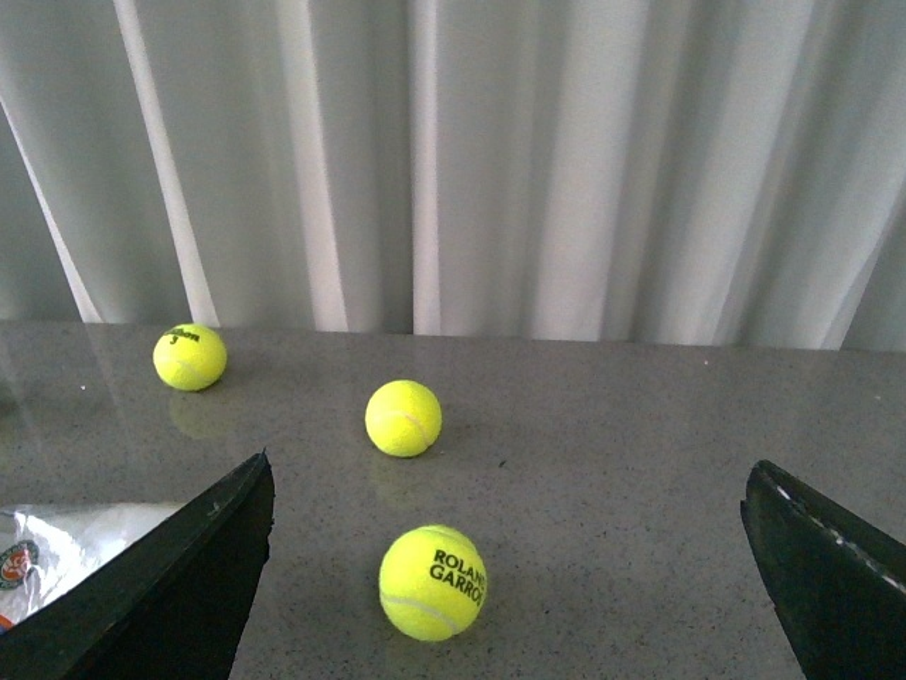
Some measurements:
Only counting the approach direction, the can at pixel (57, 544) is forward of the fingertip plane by 167 mm.
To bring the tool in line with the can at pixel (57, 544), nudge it left.
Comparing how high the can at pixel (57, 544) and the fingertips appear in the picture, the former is lower.
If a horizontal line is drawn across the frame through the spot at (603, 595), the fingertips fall above it.
